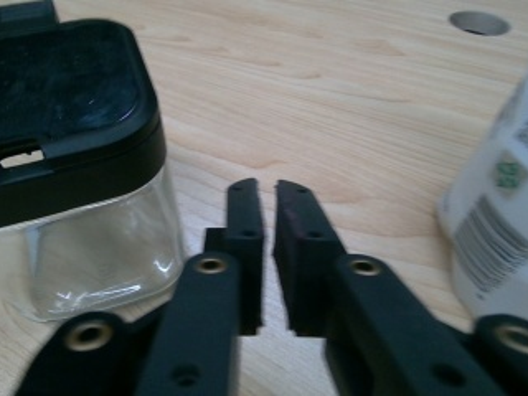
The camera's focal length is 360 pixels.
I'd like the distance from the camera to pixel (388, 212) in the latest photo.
Looks like 185 mm.
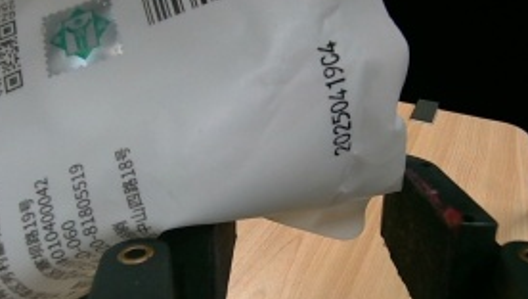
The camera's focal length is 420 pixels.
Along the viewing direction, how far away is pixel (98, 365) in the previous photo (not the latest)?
Around 50 mm.
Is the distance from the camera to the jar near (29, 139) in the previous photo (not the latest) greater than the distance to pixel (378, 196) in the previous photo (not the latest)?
No.
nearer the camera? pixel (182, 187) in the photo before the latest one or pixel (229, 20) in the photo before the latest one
Closer: pixel (182, 187) in the photo before the latest one
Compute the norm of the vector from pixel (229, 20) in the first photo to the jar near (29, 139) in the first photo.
Estimated: 282 mm.
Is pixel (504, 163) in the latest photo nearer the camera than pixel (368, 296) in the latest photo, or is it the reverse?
The closer one is pixel (368, 296) in the latest photo.
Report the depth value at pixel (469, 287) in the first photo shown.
147 mm from the camera.
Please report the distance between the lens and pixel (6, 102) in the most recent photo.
Close to 84 mm.
